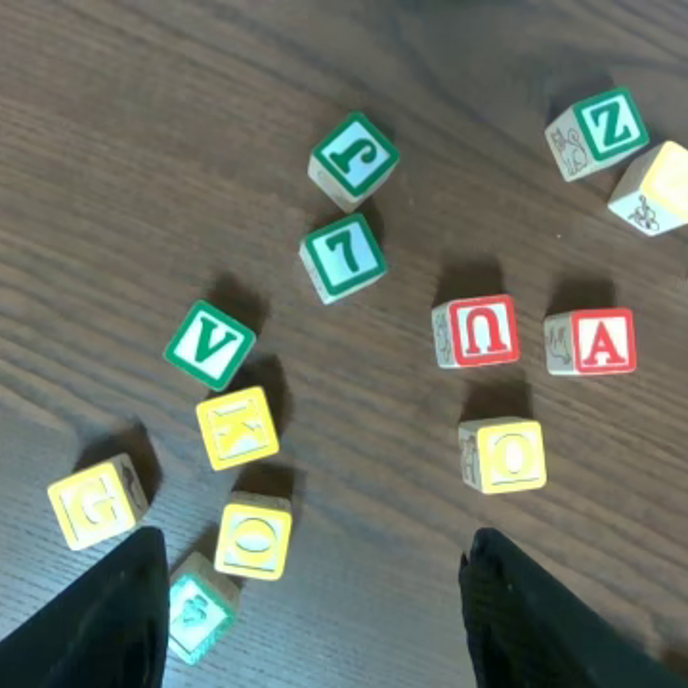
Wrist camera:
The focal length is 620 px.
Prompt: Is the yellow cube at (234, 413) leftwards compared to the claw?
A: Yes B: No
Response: A

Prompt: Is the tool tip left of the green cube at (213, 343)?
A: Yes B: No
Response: B

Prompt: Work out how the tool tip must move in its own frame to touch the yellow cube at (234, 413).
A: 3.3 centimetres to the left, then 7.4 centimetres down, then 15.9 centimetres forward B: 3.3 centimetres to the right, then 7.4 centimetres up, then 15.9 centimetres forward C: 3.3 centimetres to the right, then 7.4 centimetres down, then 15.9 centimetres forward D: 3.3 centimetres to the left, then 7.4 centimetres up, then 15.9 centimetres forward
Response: A

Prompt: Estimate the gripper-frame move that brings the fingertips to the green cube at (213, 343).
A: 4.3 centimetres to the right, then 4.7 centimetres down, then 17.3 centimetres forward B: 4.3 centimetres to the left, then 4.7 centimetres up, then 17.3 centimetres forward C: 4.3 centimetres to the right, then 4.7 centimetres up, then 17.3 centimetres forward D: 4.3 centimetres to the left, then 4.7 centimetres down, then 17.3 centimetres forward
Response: D

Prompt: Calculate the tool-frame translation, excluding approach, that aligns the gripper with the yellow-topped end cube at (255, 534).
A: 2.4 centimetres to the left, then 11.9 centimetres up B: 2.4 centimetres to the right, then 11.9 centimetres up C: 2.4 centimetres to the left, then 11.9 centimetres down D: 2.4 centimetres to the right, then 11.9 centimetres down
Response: C

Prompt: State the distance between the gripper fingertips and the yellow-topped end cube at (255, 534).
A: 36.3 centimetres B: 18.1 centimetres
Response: B

